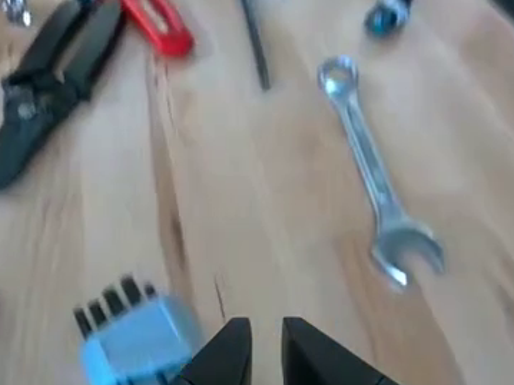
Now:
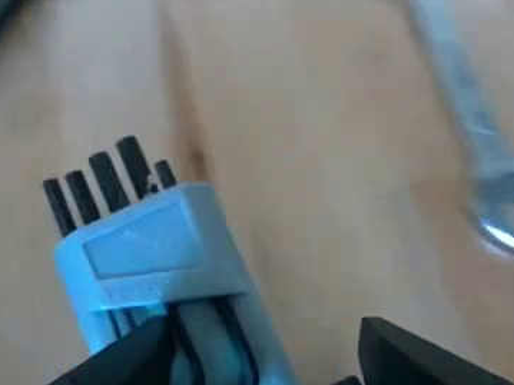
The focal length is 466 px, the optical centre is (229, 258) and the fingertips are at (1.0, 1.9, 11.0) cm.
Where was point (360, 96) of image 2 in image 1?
[296, 175]
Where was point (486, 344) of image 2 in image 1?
[385, 357]
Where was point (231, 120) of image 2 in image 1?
[200, 197]
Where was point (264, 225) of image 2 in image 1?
[222, 271]
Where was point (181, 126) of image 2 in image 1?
[164, 201]
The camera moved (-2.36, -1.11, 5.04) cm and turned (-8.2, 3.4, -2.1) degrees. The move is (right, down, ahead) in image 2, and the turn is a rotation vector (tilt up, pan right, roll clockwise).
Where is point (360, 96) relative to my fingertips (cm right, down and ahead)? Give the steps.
Same point in image 1: (296, 175)
Lens distortion: small
With the camera's turn undone = (296, 175) rotated by (8.2, -3.4, 2.1) degrees = (274, 107)
Disparity in x = 274 − 360 = -86 px
Pixels from centre = 274 − 229 = 45 px
Depth = (focal length × move right − pixels from centre × move ahead) / disparity = (466 × (-2.36) − 45 × 5.04) / (-86) = (-1099.76 − 226.8) / (-86) = -1326.56 / (-86) = 15.4 cm
Right of the camera = (x − centre x) × depth / focal length = (360 − 229) × 15.4 / 466 = 4.3 cm
Down from the camera = (y − centre y) × depth / focal length = (96 − 258) × 15.4 / 466 = -5.4 cm
From the fingertips = (right, down, depth) − fingertips = (4.3, -5.4, 15.4) − (1.0, 1.9, 11.0) = (3.3, -7.3, 4.4) cm
Between the fingers? no
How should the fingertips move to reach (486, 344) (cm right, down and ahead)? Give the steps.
Same point in image 1: (385, 357)
Lens distortion: small
With the camera's turn undone = (385, 357) rotated by (8.2, -3.4, 2.1) degrees = (350, 293)
Disparity in x = 350 − 486 = -136 px
Pixels from centre = 350 − 229 = 121 px
Depth = (focal length × move right − pixels from centre × move ahead) / disparity = (466 × (-2.36) − 121 × 5.04) / (-136) = (-1099.76 − 609.84) / (-136) = -1709.6 / (-136) = 12.6 cm
Right of the camera = (x − centre x) × depth / focal length = (486 − 229) × 12.6 / 466 = 6.9 cm
Down from the camera = (y − centre y) × depth / focal length = (344 − 258) × 12.6 / 466 = 2.3 cm
From the fingertips = (right, down, depth) − fingertips = (6.9, 2.3, 12.6) − (1.0, 1.9, 11.0) = (5.9, 0.4, 1.6) cm
Between the fingers? no
